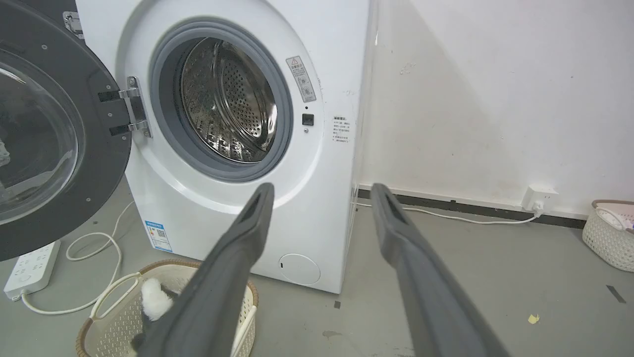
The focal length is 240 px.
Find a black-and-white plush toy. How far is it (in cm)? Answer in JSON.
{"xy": [159, 296], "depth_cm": 49.5}
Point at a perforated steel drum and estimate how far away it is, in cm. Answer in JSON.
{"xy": [225, 89], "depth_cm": 75.8}
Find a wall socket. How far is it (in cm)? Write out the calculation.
Location: (540, 194)
Opposite edges: (524, 196), (556, 202)
Size in pixels = √((556 - 524)² + (202 - 196)²) = 33 px
Physical size ≈ 11.5 cm
Depth = focal length · physical size / size in pixels = 240 · 11.5 / 33 = 83.6 cm
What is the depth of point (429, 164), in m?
0.973
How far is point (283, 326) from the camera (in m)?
0.592
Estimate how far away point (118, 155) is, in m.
0.535
